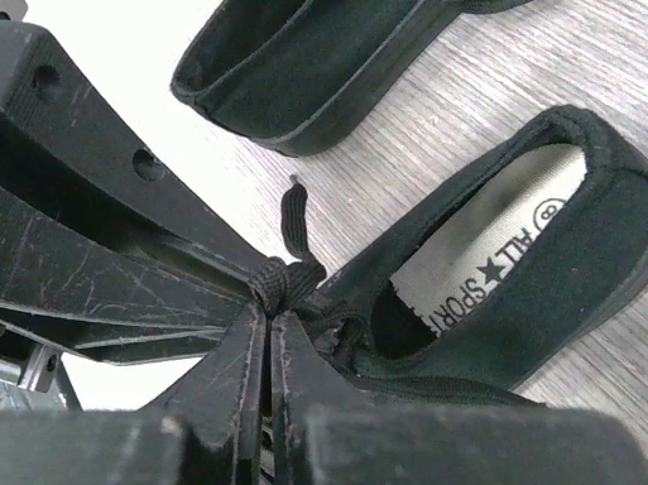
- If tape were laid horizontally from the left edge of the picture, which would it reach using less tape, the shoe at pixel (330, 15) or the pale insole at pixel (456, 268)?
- The shoe.
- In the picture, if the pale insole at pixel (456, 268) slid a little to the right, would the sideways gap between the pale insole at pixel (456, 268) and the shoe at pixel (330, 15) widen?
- Yes.
